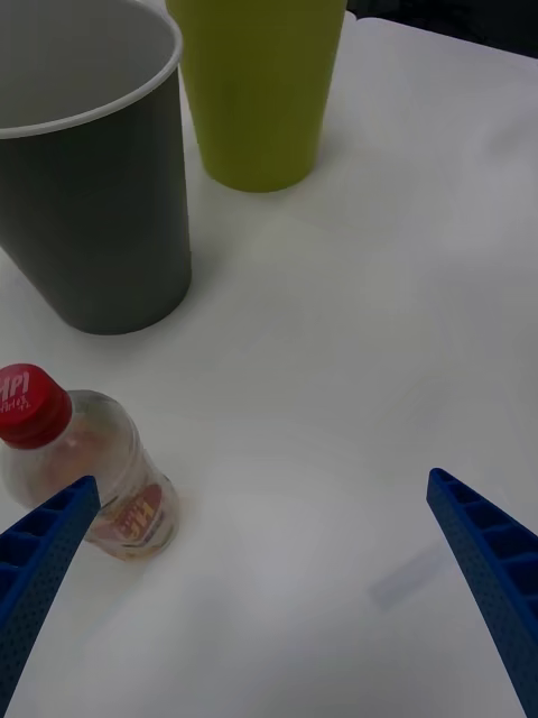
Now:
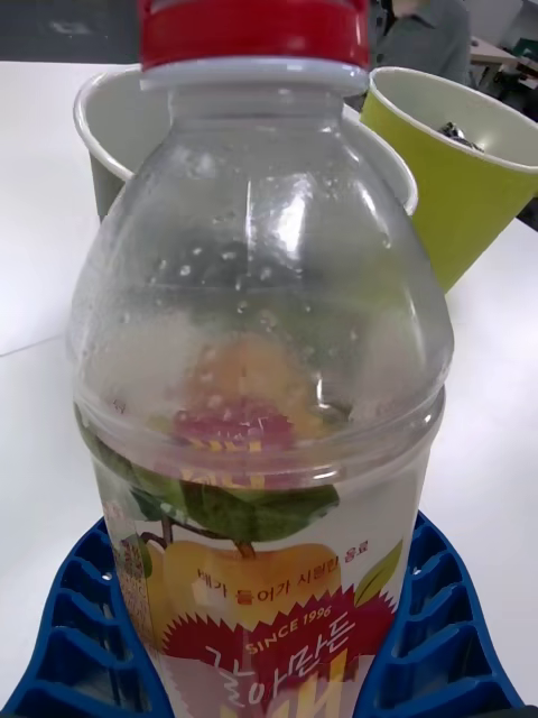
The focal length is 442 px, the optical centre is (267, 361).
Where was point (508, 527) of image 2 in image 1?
[418, 309]
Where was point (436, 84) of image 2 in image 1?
out of view
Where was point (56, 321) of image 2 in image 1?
out of view
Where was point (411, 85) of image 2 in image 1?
out of view
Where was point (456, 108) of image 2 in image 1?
out of view
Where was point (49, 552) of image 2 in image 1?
hidden
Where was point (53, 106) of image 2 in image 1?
out of view
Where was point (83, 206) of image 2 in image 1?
out of view
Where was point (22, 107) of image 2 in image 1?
out of view
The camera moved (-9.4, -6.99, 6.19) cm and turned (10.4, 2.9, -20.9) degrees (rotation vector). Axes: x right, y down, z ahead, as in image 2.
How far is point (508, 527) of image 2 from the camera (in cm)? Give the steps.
Same point in image 1: (418, 309)
Lens distortion: small
With the camera's turn undone = (418, 309) rotated by (-10.4, -2.9, 20.9) degrees = (389, 441)
Shift in x = 389 - 508 = -119 px
Pixels from centre = 389 - 267 = 122 px
Depth = (focal length * move right - pixels from centre * move ahead) / shift = (442 * (-9.4) - 122 * 6.19) / (-119) = (-4154.8 - 755.18) / (-119) = -4909.98 / (-119) = 41.3 cm
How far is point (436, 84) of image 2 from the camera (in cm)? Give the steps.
Same point in image 1: out of view, so can't triangulate
Depth by eye: about 48.4 cm
